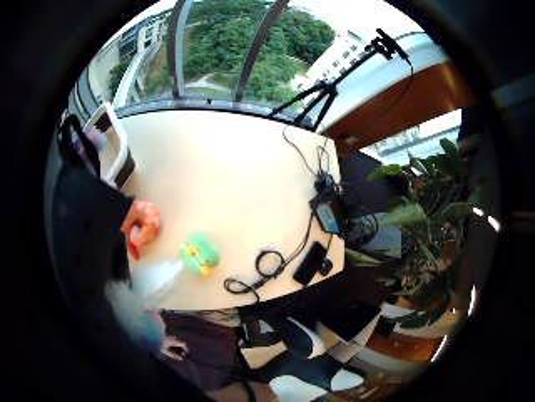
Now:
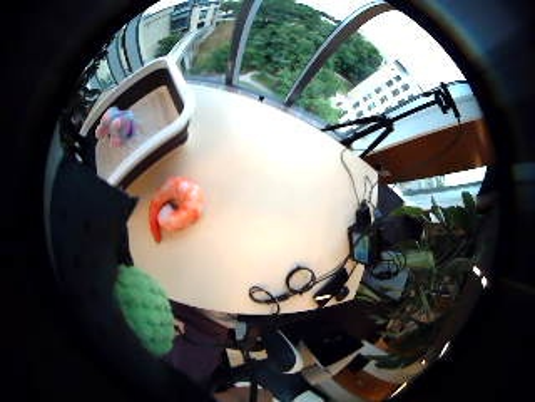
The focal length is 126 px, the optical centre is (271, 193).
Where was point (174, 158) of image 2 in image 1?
[130, 184]
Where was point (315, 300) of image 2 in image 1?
[295, 280]
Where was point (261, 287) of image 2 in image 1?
[233, 278]
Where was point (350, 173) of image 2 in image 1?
[298, 148]
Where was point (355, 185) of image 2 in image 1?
[305, 159]
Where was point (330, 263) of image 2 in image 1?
[295, 241]
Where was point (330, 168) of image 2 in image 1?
[273, 149]
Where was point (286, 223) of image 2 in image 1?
[237, 213]
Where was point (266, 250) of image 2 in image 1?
[225, 243]
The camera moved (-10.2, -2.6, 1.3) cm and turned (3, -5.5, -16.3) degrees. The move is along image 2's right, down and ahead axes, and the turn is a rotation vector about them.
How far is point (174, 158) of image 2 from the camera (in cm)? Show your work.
In image 1: (130, 184)
Lens distortion: too large to triangulate
Depth by eye ≈ 23.3 cm
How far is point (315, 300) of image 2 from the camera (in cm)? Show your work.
In image 1: (295, 280)
Lens distortion: too large to triangulate
Depth by eye ≈ 28.7 cm
